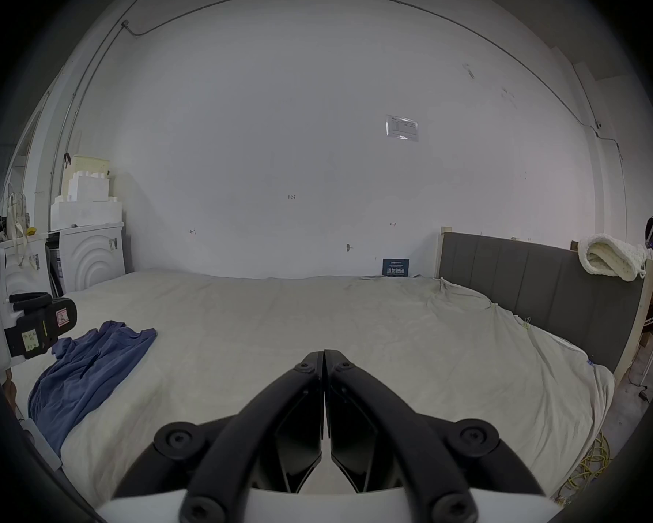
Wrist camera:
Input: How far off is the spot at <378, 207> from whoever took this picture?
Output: 118.2 centimetres
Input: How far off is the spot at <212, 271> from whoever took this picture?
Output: 118.7 centimetres
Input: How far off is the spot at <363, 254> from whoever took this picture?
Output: 122.8 centimetres
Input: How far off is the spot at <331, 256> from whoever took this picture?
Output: 121.7 centimetres
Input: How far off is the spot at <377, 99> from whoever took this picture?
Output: 104.8 centimetres
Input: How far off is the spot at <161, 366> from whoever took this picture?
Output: 33.6 centimetres
